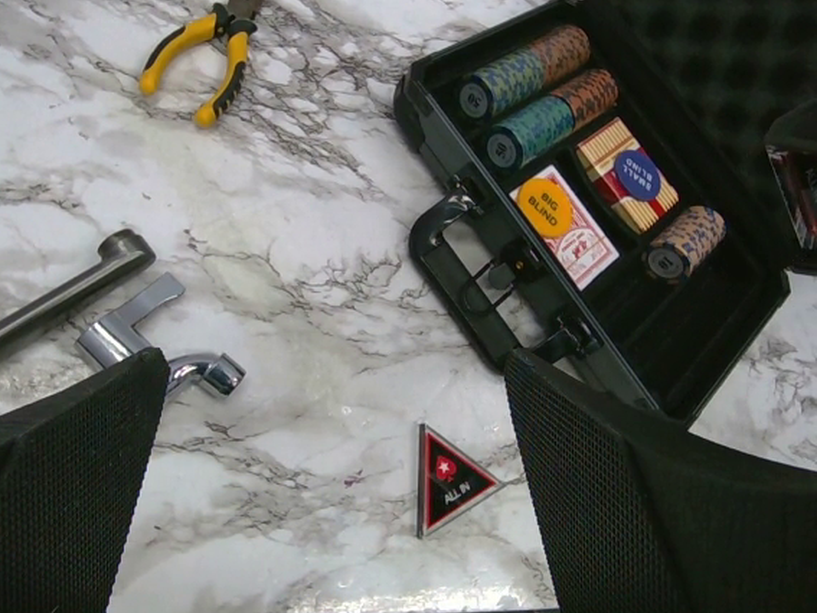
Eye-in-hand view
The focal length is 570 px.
How big is the sideways gap from the hand to the handle near 242,29, and which way? Tell me briefly.
Looks like 7.7 cm to the left.

Approach-axis distance from fingertips to the handle near 242,29, please. Tell me briefly.
32.0 cm more.

Do I correct left or right to get aligned with the red-black triangle? Tell me briefly.
My answer: right.

Approach-axis distance from fingertips to the red-black triangle, please. Tell me briefly.
The red-black triangle: 5.6 cm.

Determine if the end effector, advanced 17 cm along its pointing direction, would still be short of the yellow BIG BLIND button. Yes or no?
Yes.

